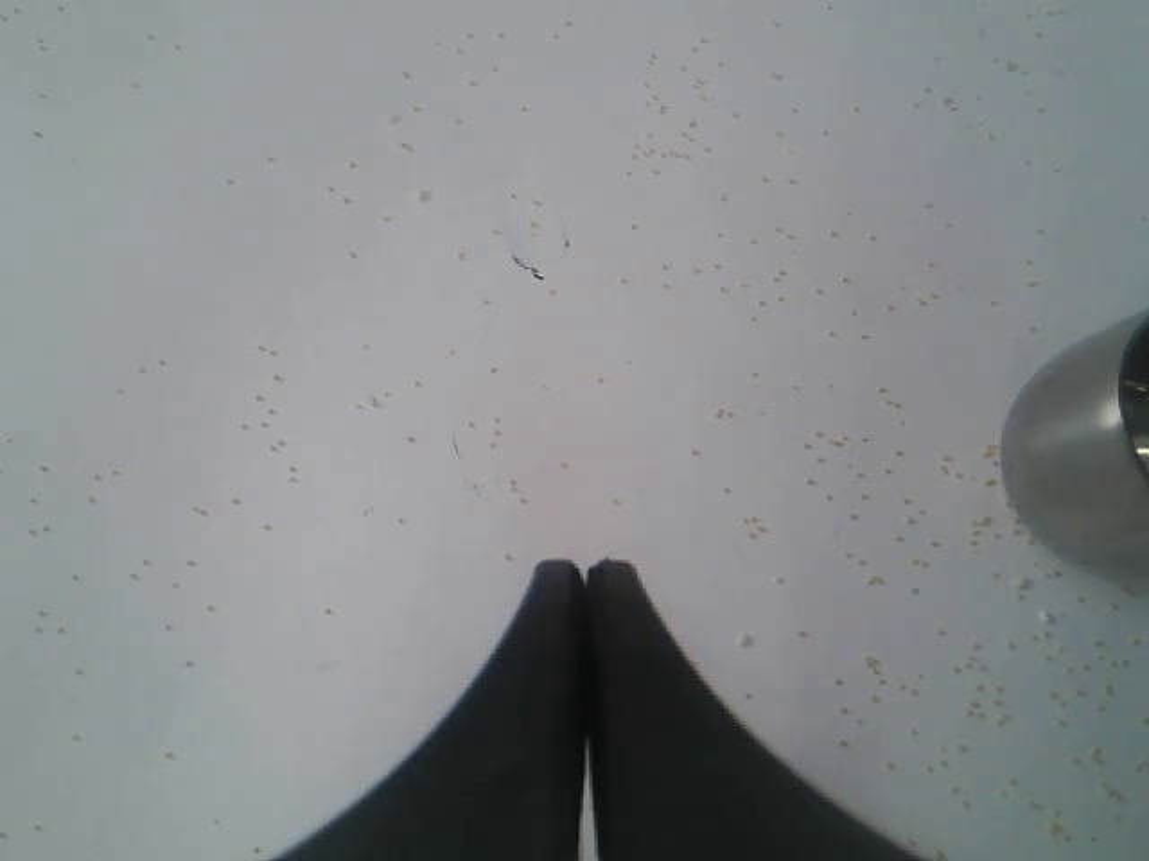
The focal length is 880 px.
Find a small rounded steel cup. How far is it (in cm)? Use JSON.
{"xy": [1081, 451], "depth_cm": 23.2}
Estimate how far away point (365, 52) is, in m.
0.345
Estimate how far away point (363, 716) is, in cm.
27.9
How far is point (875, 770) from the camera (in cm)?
27.0
